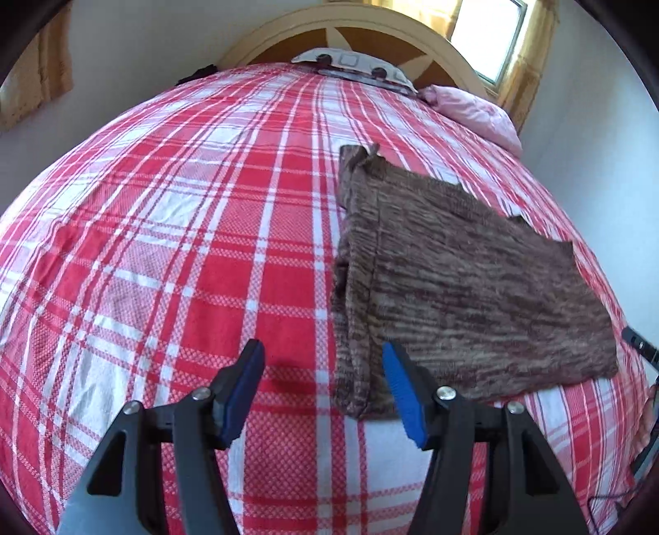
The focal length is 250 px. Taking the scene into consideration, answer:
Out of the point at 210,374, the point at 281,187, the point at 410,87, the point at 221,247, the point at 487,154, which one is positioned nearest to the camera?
the point at 210,374

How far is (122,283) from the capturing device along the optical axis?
131 mm

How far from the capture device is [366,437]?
0.110m

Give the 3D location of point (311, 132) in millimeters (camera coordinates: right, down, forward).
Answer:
(-15, -214, 319)

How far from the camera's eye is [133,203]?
17.9 cm

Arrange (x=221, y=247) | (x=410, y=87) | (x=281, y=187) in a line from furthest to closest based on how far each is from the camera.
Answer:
1. (x=410, y=87)
2. (x=281, y=187)
3. (x=221, y=247)

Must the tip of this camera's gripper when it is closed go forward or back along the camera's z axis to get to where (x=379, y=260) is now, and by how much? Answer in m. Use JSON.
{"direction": "forward", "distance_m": 0.030}

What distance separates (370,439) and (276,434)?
0.156 ft

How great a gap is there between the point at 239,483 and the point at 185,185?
24.3 centimetres

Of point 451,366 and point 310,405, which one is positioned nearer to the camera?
point 310,405

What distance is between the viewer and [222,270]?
157mm

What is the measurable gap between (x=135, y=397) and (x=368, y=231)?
177 millimetres

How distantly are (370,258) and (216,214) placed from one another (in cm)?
13.0

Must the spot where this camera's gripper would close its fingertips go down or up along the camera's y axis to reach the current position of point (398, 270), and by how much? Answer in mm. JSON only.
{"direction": "up", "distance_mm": 41}

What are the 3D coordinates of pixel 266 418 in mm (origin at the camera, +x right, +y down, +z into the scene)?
(-27, 67, 109)

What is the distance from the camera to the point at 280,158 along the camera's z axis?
26.2 centimetres

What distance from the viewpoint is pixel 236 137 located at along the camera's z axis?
11.27 inches

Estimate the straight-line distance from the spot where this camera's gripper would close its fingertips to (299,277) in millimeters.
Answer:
54

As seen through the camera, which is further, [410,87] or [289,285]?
[410,87]

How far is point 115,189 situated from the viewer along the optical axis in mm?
184

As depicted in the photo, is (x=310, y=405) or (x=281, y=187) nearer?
(x=310, y=405)

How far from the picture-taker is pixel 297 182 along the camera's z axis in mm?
237

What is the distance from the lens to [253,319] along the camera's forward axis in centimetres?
14.1

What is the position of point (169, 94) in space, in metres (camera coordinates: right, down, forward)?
(-0.434, -0.533, 0.470)

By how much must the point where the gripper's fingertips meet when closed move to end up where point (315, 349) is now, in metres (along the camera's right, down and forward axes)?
(-0.003, 0.004, 0.007)

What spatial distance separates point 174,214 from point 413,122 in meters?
0.673

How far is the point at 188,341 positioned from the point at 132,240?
10.3cm
